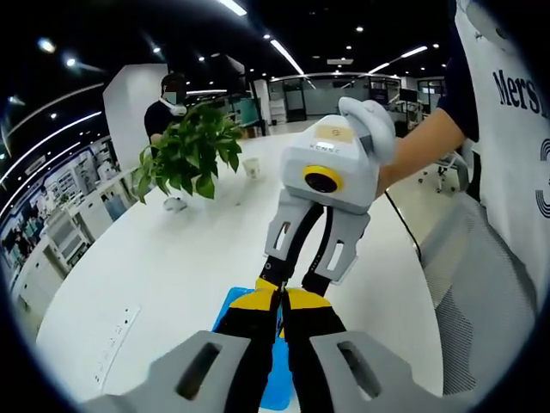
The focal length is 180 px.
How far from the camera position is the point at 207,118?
47.4 cm

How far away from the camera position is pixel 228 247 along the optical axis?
420mm

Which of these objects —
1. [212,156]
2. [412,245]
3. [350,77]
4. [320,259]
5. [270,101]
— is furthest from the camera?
[270,101]

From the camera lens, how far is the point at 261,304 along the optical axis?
9.1 cm

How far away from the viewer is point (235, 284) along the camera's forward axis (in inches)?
12.80

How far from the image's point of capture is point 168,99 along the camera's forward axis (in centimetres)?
97.3

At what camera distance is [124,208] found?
2.452 meters

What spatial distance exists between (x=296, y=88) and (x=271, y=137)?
5.285 metres

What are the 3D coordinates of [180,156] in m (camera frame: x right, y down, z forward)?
(-0.250, -0.133, 0.403)

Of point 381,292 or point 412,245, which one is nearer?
point 381,292

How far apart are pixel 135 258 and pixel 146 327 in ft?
0.870

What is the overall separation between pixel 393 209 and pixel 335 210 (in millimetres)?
391

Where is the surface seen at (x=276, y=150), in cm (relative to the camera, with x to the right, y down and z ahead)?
(-1.8, -36.9, 111.1)

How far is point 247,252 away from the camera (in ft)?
1.303

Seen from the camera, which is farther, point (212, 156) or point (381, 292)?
point (212, 156)

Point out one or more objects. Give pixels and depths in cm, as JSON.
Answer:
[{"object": "person", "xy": [172, 99], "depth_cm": 99.0}, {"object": "plant", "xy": [189, 159], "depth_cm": 39.7}]

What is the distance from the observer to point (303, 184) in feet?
0.440

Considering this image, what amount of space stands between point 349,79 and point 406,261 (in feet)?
21.836
